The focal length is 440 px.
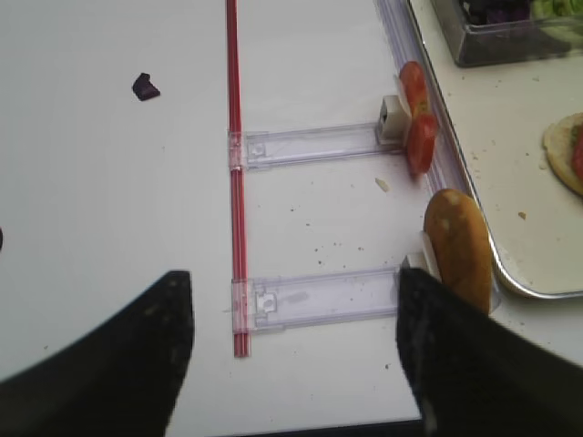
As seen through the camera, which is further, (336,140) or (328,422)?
(336,140)

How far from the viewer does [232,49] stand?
1.530 ft

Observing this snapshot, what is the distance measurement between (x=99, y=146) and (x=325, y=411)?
297mm

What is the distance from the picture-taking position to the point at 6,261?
357mm

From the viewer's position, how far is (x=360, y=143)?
0.397 metres

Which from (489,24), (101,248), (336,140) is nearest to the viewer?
(101,248)

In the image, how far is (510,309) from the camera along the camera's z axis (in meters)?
0.318

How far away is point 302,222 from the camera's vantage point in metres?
0.361

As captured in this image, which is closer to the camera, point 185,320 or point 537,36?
point 185,320

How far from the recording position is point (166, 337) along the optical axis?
98 mm

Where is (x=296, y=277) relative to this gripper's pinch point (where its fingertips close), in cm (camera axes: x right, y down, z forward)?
(0.2, 3.3, 21.7)

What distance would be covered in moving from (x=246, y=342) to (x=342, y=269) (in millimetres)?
89

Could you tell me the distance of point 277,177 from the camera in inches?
15.13

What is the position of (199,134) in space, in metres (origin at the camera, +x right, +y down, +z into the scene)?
(-0.085, -0.058, 0.412)

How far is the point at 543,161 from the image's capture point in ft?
1.227

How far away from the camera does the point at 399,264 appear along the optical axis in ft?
1.112

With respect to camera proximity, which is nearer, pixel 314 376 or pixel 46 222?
pixel 314 376

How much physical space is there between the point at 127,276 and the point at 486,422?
0.318 meters

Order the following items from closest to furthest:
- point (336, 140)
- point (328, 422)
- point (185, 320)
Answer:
point (185, 320) → point (328, 422) → point (336, 140)

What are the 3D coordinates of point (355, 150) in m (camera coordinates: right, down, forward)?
(0.056, -0.041, 0.393)

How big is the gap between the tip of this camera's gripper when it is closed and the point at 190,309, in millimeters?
28

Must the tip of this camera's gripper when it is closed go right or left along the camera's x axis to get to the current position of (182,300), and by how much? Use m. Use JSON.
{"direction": "left", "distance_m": 0.028}

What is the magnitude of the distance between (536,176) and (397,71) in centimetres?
16.0

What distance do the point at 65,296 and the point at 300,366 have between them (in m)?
0.185

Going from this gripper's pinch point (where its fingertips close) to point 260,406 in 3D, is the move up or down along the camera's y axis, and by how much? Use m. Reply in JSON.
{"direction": "down", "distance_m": 0.110}

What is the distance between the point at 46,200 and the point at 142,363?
35.1 centimetres

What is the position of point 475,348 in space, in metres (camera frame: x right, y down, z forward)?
(0.031, 0.026, 0.077)
